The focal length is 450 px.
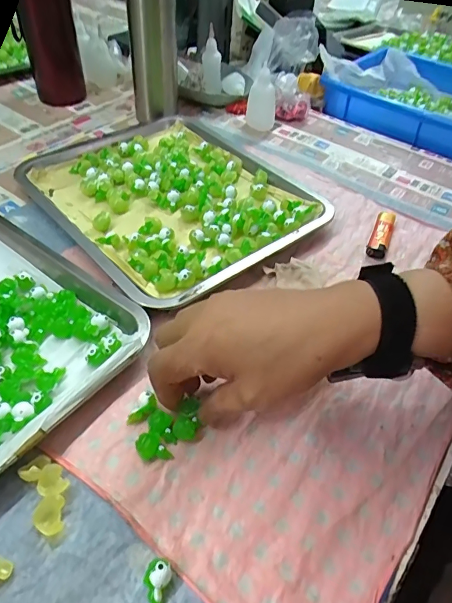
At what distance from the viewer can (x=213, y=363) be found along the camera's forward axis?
0.906ft

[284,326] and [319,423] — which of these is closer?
[284,326]

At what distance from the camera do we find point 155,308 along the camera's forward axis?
399 mm

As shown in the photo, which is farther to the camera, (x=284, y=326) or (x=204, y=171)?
(x=204, y=171)

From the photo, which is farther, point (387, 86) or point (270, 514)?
point (387, 86)

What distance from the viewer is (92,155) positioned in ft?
1.872

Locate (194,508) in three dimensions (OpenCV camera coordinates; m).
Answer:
(-0.021, 0.138, 0.300)

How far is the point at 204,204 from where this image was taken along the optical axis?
511mm

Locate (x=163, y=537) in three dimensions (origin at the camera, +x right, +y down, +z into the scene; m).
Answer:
(-0.039, 0.149, 0.284)

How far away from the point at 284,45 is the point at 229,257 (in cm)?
44.6

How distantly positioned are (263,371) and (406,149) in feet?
1.613

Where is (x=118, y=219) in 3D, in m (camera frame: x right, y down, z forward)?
(-0.119, -0.090, 0.499)

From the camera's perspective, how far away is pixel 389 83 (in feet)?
2.511

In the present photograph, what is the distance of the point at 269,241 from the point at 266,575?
303 mm

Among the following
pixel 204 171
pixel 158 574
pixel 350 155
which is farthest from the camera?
pixel 350 155

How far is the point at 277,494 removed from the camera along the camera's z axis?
311mm

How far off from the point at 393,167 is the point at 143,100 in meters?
0.365

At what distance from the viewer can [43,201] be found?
1.655ft

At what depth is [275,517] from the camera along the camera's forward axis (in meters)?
0.300

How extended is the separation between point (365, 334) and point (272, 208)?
0.891ft

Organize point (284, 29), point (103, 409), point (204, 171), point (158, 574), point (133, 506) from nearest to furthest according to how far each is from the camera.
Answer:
point (158, 574) < point (133, 506) < point (103, 409) < point (204, 171) < point (284, 29)

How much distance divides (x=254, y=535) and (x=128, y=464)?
9.7 centimetres

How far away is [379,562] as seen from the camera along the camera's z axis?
0.291 m
